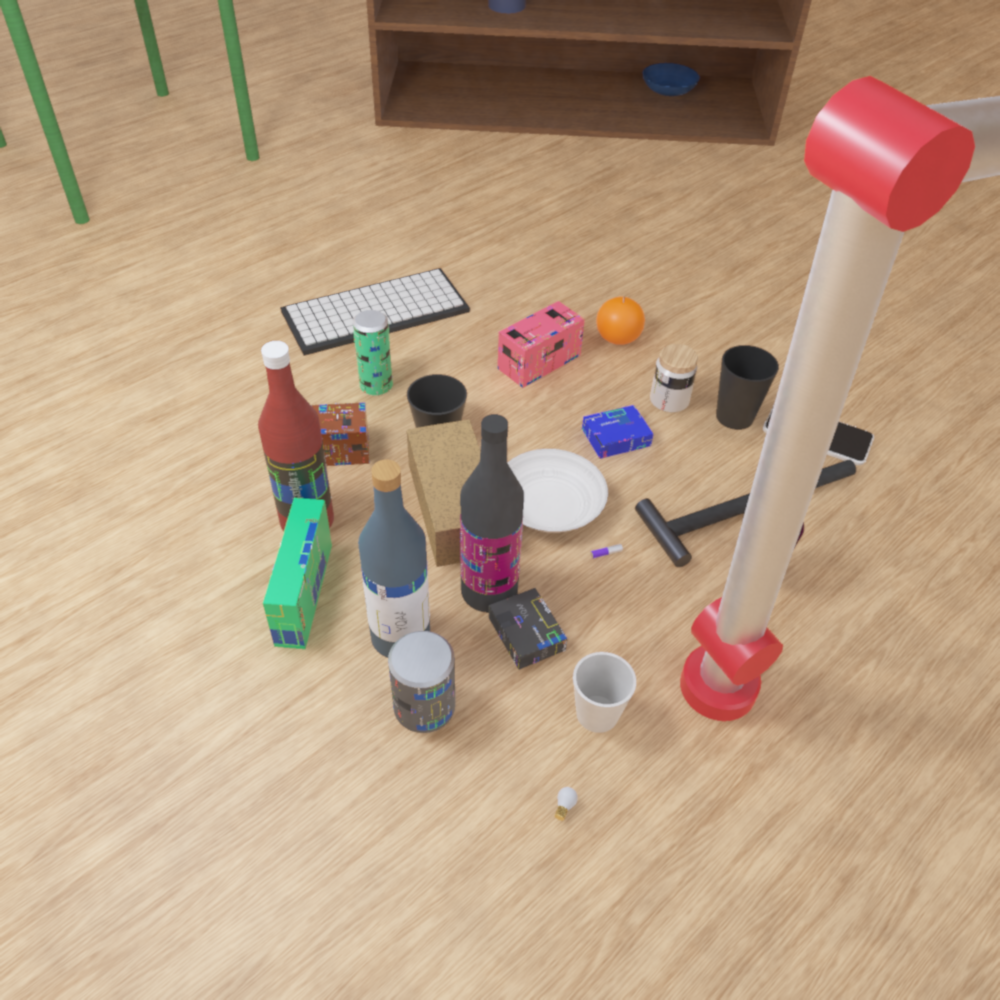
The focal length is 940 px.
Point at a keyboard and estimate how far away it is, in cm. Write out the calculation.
Position in the image: (389, 297)
Edges: (291, 331), (455, 288)
Size in pixels = √((455 − 291)² + (331 − 288)²) = 170 px
True size ≈ 29.8 cm
Depth = focal length × true size ÷ size in pixels = 940 × 29.8 ÷ 170 = 164.8 cm
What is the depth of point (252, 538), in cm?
129.3
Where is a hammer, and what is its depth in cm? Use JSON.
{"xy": [713, 515], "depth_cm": 131.4}
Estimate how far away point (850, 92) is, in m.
0.608
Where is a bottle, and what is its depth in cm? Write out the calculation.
Position in the image: (393, 563)
Edges: (361, 561), (426, 553)
Size in pixels = √((426 − 361)² + (561 − 553)²) = 65 px
True size ≈ 7.3 cm
Depth = focal length × true size ÷ size in pixels = 940 × 7.3 ÷ 65 = 105.6 cm
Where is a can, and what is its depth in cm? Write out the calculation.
Position in the image: (422, 681)
Edges: (390, 681), (454, 681)
Size in pixels = 454 − 390 = 64 px
True size ≈ 7.1 cm
Depth = focal length × true size ÷ size in pixels = 940 × 7.1 ÷ 64 = 104.3 cm
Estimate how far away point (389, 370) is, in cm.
147.1
